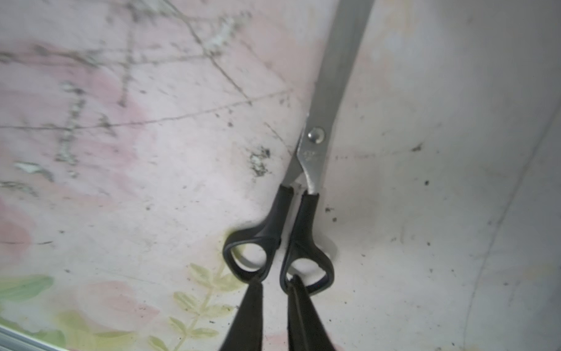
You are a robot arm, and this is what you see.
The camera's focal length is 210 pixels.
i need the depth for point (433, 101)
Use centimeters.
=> 7
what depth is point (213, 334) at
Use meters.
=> 0.16
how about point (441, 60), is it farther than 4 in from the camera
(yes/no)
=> No.
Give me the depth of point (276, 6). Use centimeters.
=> 6
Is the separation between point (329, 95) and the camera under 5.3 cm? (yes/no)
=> No.
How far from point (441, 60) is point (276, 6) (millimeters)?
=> 55
